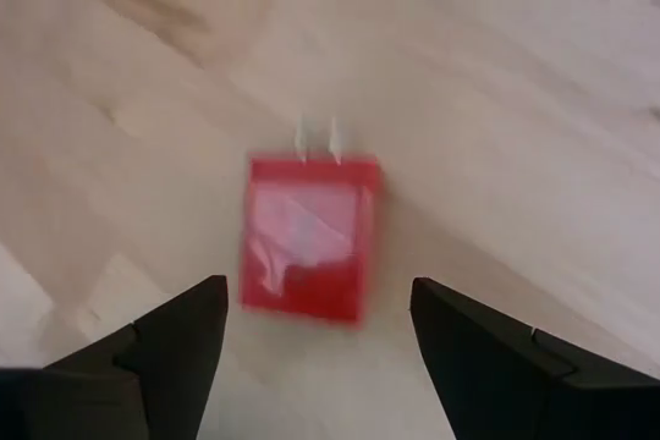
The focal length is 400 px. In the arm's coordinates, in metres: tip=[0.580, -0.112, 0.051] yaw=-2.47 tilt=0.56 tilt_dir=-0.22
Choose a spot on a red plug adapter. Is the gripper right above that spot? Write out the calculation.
Red plug adapter: pixel (311, 236)
Where the gripper would land: (340, 286)
Gap right in the picture ≈ -0.010 m
Gap up in the picture ≈ 0.017 m
Picture right, in the arm's axes = (cos(yaw), sin(yaw)) = (cos(-2.47), sin(-2.47)) = (-0.783, -0.622)
Picture up, in the arm's axes = (-sin(yaw), cos(yaw)) = (0.622, -0.783)
Move = gap right × picture right + gap up × picture up = -0.010 × (-0.783, -0.622) + 0.017 × (0.622, -0.783) = (0.018, -0.007) m
New position = tip + move = (0.580, -0.112) + (0.018, -0.007) = (0.598, -0.119) m
Distance to move = √(0.018² + (-0.007)²) = 0.019 m
Lined up (within 0.02 m)? 0.019 < 0.02, so yes
